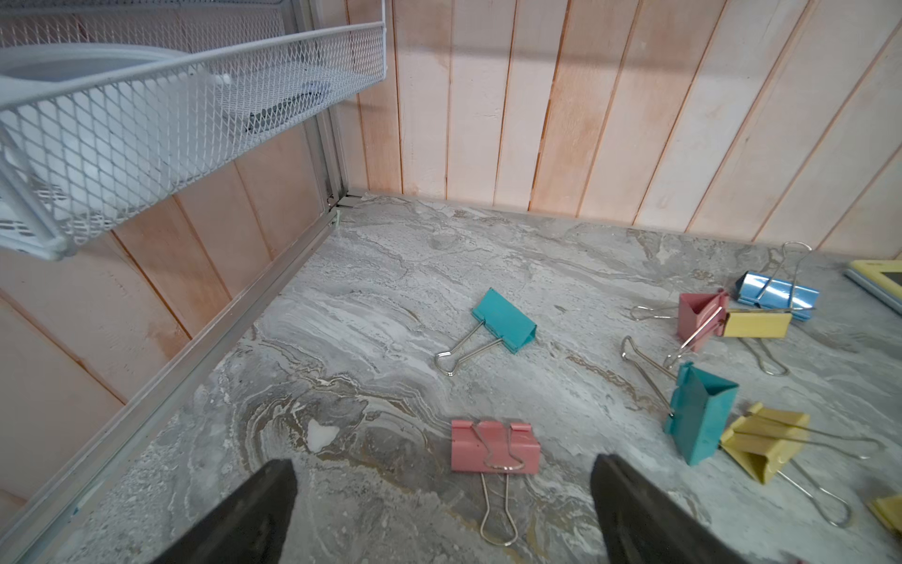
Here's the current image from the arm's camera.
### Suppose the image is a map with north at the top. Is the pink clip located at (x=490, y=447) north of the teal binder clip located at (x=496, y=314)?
no

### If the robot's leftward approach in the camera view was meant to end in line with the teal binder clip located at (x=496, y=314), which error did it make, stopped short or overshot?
overshot

